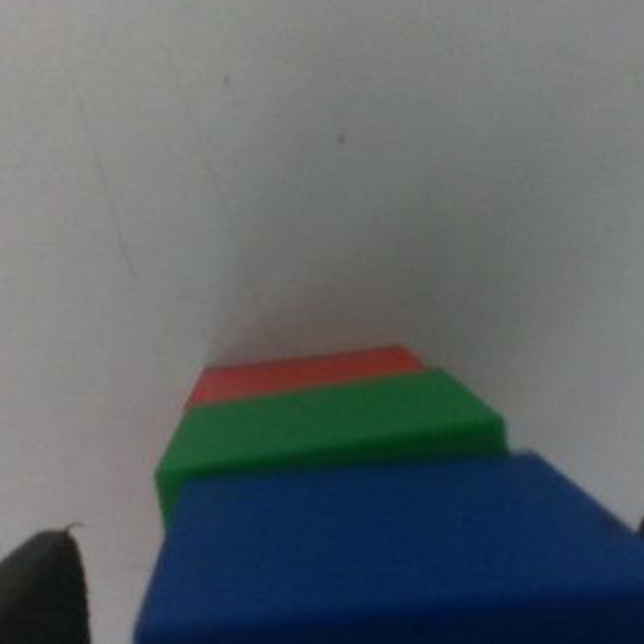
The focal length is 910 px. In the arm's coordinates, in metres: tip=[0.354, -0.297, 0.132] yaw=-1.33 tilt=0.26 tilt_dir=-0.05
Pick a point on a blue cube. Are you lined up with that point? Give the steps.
Blue cube: at (428, 586)
Spot straight below the gripper: (371, 575)
Offset right in the image ~ 0.004 m
Offset up in the image ~ 0.007 m
Image right, in the arm's axes = (cos(yaw), sin(yaw)) = (cos(-1.33), sin(-1.33)) = (0.238, -0.971)
Image up, in the arm's axes = (-sin(yaw), cos(yaw)) = (0.971, 0.238)
Move = offset right * image right + offset up * image up = 0.004 * (0.238, -0.971) + 0.007 * (0.971, 0.238) = (0.008, -0.002) m
New position = tip + move = (0.354, -0.297) + (0.008, -0.002) = (0.362, -0.299) m
Distance to move = sqrt(0.008**2 + (-0.002)**2) = 0.008 m
Lined up (within 0.02 m)? 0.008 < 0.02, so yes
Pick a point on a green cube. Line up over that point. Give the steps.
Green cube: at (402, 416)
Spot straight below the gripper: (371, 575)
Offset right in the image ~ 0.009 m
Offset up in the image ~ 0.013 m
Image right, in the arm's axes = (cos(yaw), sin(yaw)) = (cos(-1.33), sin(-1.33)) = (0.238, -0.971)
Image up, in the arm's axes = (-sin(yaw), cos(yaw)) = (0.971, 0.238)
Move = offset right * image right + offset up * image up = 0.009 * (0.238, -0.971) + 0.013 * (0.971, 0.238) = (0.015, -0.006) m
New position = tip + move = (0.354, -0.297) + (0.015, -0.006) = (0.369, -0.303) m
Distance to move = sqrt(0.015**2 + (-0.006)**2) = 0.016 m
Lined up already (within 0.02 m)? 0.016 < 0.02, so yes
